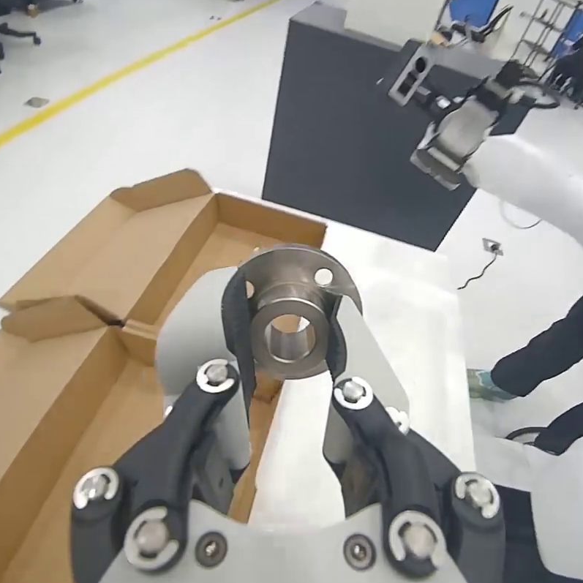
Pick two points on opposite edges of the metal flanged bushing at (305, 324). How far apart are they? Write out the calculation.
Physical span ≈ 5.0 cm
Edges: (294, 245), (313, 375)
Span in pixels = √((313 - 294)² + (375 - 245)²) = 131 px
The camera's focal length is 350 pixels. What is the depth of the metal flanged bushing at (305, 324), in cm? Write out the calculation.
Depth = focal length · physical span / span in pixels = 350 · 5.0 / 131 = 13.4 cm
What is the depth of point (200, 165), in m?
2.048
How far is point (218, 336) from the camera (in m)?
0.106
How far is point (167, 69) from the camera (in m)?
2.789
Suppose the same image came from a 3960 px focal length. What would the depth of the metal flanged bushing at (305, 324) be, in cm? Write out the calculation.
Depth = focal length · physical span / span in pixels = 3960 · 5.0 / 131 = 151.1 cm
